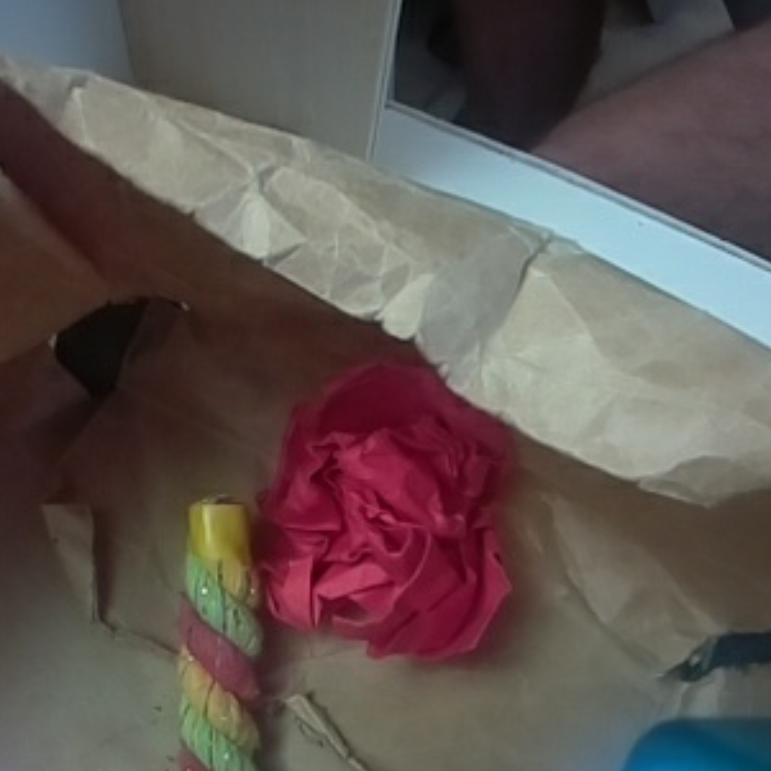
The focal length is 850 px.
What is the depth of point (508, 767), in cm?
19.1
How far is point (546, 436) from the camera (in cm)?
10.6
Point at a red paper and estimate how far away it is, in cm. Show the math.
Location: (388, 518)
Endpoints: (384, 362), (384, 657)
Size in pixels = 657 - 362 = 295 px
True size ≈ 6.2 cm
Depth = focal length × true size / size in pixels = 850 × 6.2 / 295 = 17.9 cm
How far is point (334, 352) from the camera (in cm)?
19.3
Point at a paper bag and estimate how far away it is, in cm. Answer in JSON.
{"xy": [567, 359], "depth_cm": 10.4}
